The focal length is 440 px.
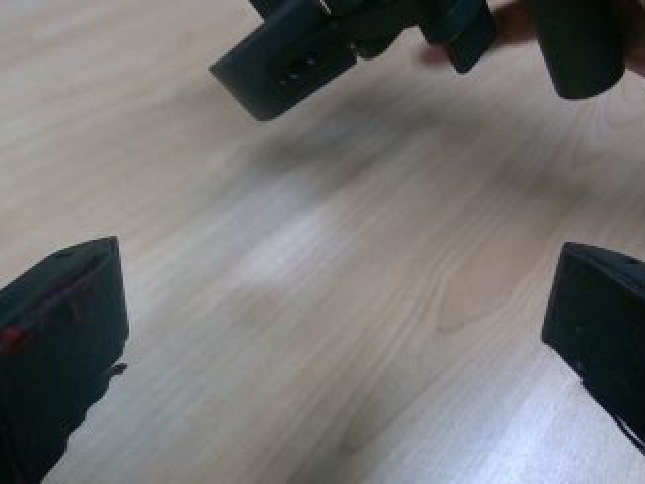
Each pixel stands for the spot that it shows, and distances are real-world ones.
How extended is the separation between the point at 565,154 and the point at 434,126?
70 millimetres

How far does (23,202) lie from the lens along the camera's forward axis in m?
0.18

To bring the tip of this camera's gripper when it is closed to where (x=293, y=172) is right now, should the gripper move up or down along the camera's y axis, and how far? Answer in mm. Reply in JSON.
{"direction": "up", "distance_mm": 40}

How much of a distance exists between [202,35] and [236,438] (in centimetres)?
23.6

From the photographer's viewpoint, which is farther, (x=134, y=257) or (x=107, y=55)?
(x=107, y=55)

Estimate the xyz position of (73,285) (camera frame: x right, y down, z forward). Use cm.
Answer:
(-3.9, 0.7, 6.5)

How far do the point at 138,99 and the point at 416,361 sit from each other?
0.19 meters

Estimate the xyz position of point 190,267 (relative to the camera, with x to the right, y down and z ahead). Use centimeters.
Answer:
(-5.4, 1.0, 17.4)

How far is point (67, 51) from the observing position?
245 mm

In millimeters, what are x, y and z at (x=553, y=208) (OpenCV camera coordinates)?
(110, -16, 215)

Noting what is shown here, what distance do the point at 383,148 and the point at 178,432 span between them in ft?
0.53

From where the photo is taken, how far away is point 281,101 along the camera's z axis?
0.425ft

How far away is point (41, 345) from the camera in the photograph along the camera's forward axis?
0.189ft

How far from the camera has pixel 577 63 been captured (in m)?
0.16

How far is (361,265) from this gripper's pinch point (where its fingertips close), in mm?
73

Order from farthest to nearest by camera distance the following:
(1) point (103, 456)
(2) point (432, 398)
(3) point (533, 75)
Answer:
(3) point (533, 75) → (2) point (432, 398) → (1) point (103, 456)

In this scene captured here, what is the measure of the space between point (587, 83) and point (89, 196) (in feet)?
0.68

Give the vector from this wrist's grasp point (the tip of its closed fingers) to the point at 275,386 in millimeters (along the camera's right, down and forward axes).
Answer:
(-19, 44, 38)

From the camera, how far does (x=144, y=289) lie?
0.17 metres

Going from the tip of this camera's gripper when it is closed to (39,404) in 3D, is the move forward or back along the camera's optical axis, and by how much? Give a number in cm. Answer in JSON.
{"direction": "back", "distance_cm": 5.5}

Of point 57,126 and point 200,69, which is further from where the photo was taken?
point 200,69

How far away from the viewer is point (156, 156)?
0.676 ft

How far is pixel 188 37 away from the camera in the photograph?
26.5 centimetres

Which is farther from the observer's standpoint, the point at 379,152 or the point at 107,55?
the point at 107,55

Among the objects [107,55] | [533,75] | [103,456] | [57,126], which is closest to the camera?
[103,456]

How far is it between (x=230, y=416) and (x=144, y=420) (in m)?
0.03

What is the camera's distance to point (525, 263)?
0.639 feet
